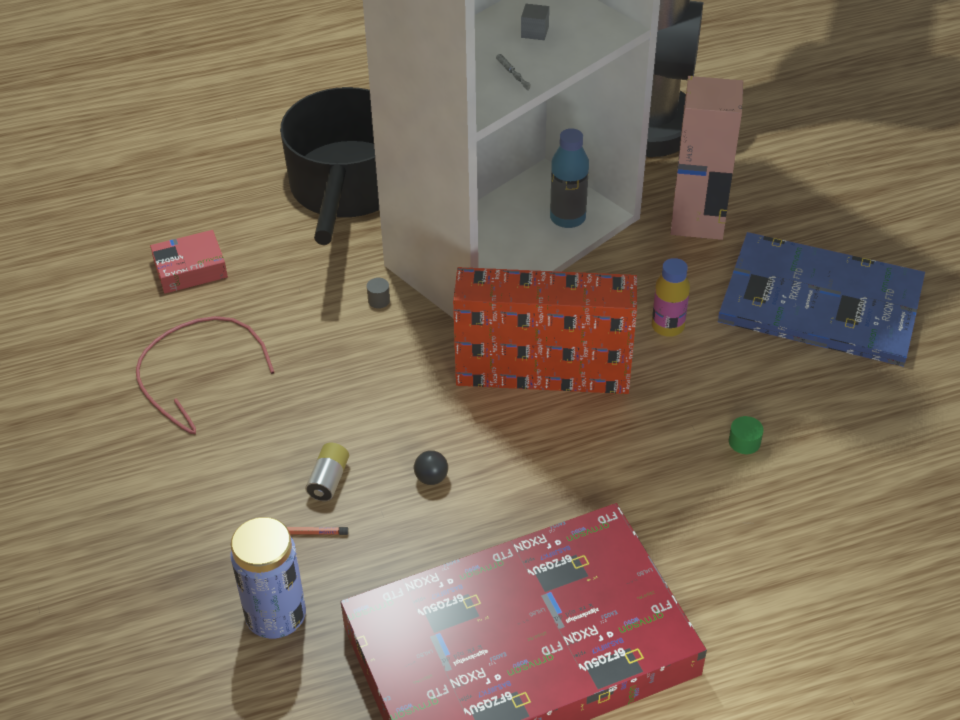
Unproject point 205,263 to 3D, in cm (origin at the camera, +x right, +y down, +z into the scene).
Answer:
(-35.6, -12.5, 187.7)

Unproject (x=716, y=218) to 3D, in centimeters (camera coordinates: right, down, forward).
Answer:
(31.3, -18.7, 191.4)

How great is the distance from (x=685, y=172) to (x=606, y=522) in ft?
1.75

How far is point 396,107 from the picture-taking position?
168.1 centimetres

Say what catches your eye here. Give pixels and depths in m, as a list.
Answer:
- bottle (569, 181): 1.882 m

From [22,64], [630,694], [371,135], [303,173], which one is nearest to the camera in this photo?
[630,694]

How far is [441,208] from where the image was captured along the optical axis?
67.87 inches

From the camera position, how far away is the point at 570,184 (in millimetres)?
1885

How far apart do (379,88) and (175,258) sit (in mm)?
389

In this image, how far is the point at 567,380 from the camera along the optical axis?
68.63 inches

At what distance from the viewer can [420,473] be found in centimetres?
163.9

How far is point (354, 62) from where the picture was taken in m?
2.22

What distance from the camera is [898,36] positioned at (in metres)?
2.25

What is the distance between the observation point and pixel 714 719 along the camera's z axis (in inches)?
57.29

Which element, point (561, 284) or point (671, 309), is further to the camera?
point (671, 309)

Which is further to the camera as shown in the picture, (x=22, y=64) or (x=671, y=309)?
(x=22, y=64)

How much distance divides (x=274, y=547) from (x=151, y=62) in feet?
3.49

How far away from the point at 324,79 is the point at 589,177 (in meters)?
0.47
